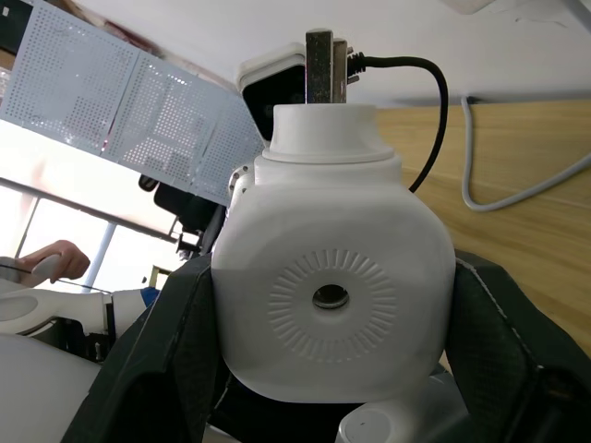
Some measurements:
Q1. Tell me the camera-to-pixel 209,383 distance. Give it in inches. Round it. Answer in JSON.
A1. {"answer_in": 3}

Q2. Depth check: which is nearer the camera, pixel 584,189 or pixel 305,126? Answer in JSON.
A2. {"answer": "pixel 305,126"}

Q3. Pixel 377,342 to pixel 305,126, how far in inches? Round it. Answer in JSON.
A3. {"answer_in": 2}

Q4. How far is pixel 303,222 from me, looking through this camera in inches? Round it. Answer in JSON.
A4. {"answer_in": 3}

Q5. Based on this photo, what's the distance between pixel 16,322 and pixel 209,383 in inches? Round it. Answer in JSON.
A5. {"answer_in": 12}

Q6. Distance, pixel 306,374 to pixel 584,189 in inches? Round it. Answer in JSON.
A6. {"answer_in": 14}

